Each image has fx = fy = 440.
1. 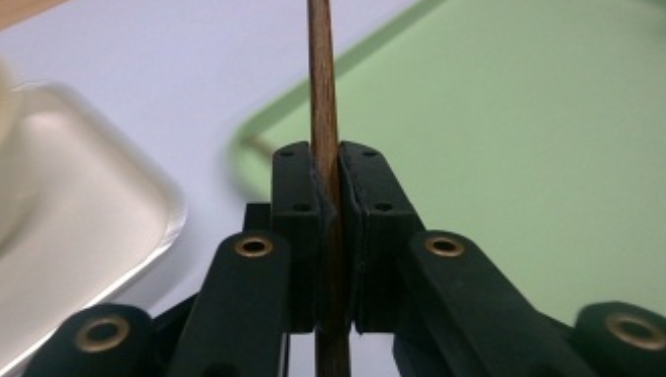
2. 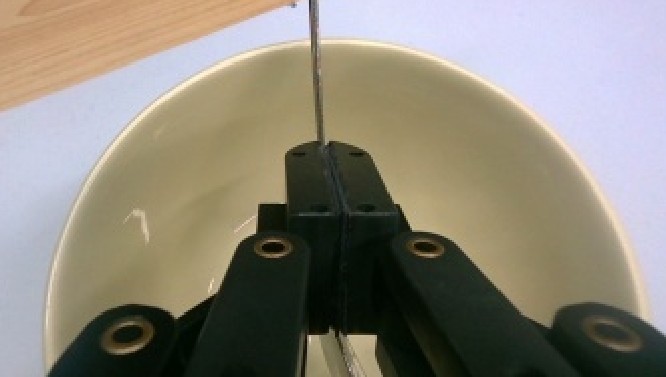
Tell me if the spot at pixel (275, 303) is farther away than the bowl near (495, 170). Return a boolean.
false
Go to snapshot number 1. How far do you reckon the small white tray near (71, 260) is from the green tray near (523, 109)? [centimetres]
It's about 28.2 centimeters.
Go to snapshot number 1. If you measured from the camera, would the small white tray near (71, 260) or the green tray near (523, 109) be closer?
I'd say the small white tray.
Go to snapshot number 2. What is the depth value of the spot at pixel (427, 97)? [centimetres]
Close to 12.0 centimeters.
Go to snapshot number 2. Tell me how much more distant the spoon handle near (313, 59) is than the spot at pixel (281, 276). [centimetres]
The spoon handle near (313, 59) sits 4.9 centimeters further back.
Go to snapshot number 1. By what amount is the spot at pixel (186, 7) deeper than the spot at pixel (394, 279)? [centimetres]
Close to 25.1 centimeters.
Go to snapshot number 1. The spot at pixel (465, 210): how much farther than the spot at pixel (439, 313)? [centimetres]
The spot at pixel (465, 210) is 17.6 centimeters farther back.
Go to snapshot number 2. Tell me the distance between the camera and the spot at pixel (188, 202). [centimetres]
12.5 centimeters, roughly.
